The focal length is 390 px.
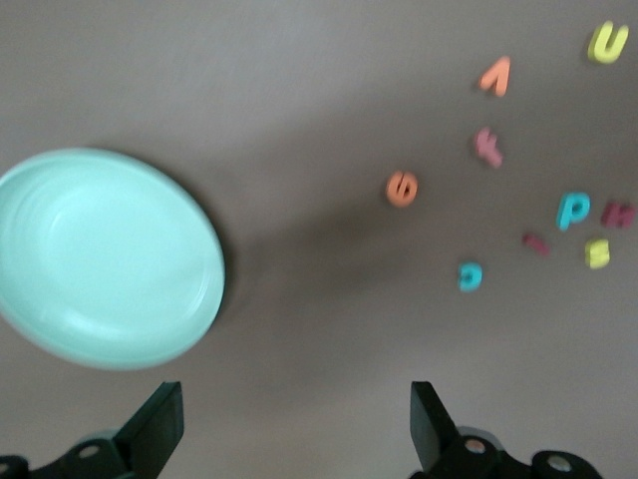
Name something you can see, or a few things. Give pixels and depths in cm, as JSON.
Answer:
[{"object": "green plate", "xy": [105, 259], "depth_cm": 33.7}]

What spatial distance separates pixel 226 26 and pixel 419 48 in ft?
0.48

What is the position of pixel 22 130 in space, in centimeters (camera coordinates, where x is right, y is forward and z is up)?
(-23.4, 30.0, 8.9)

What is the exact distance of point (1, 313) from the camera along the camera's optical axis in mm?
353

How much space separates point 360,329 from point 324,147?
18.2cm

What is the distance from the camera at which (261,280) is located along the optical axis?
36.0 cm

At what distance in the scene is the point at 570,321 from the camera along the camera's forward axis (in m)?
0.40

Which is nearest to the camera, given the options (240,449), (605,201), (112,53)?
(112,53)

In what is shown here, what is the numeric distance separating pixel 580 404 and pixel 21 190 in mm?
601

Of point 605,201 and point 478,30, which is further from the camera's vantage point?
point 605,201

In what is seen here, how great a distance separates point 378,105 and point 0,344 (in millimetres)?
412

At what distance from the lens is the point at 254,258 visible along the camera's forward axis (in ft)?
1.15

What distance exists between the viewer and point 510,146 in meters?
0.33

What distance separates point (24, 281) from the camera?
1.092 feet

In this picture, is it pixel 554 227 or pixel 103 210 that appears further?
pixel 554 227

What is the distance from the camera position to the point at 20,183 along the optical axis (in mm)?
297

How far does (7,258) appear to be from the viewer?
0.32 meters

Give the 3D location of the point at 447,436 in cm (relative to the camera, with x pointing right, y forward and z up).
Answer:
(3.7, 11.4, -5.7)
